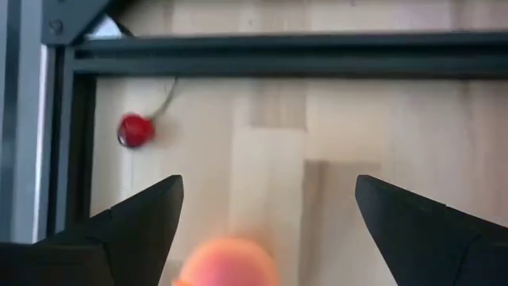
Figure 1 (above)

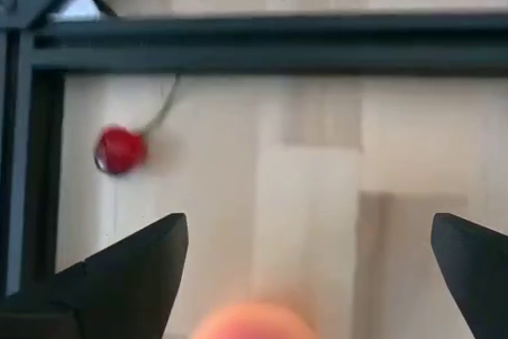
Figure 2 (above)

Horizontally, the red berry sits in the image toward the left.
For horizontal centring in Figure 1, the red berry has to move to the right.
